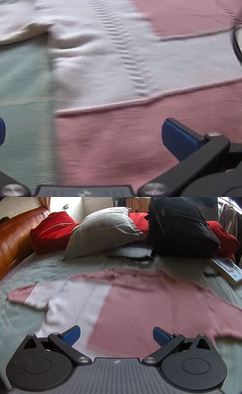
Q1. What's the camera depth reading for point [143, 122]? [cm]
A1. around 24.0 cm

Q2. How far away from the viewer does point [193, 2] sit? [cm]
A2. around 41.8 cm

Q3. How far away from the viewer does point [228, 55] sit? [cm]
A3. around 31.7 cm

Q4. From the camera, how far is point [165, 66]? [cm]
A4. around 29.6 cm

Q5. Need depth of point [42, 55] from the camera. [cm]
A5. around 30.8 cm

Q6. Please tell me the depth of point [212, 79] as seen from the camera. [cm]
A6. around 28.3 cm

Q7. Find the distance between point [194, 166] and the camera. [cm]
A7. around 7.6 cm

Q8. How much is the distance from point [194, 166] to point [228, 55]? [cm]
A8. around 28.5 cm

